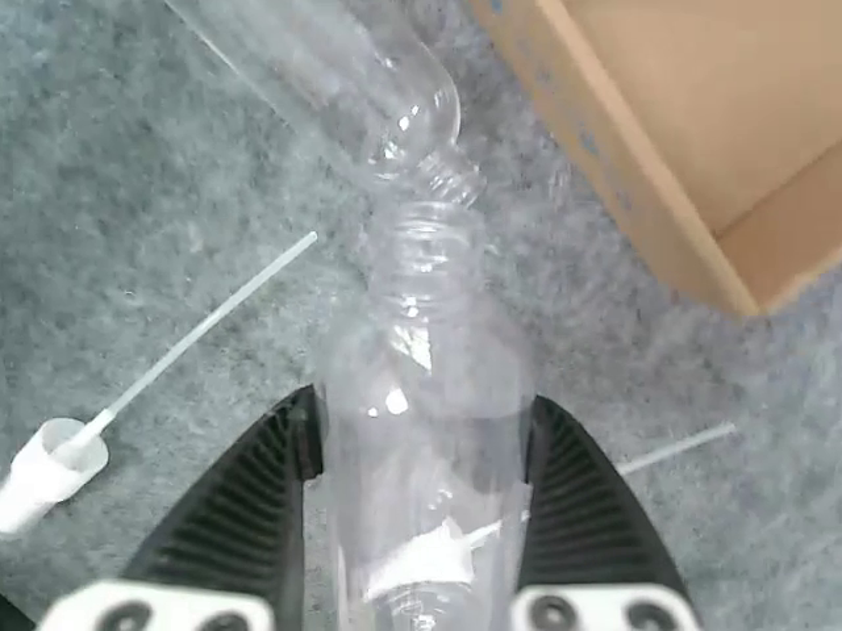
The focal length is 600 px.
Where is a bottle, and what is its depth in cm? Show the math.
Pixel: (390, 443)
Edge pixels: (322, 416), (528, 416)
Span in pixels = 528 - 322 = 206 px
True span ≈ 4.4 cm
Depth = focal length × true span / span in pixels = 600 × 4.4 / 206 = 12.8 cm
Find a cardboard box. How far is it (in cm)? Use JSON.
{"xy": [697, 108], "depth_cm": 20.5}
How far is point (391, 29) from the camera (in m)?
0.187
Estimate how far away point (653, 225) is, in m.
0.166
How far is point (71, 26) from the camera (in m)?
0.183
